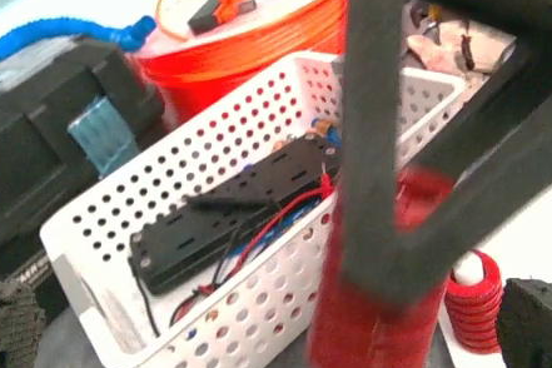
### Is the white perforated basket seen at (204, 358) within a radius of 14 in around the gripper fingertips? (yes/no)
Yes.

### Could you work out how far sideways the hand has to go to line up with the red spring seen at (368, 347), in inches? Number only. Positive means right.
0.7

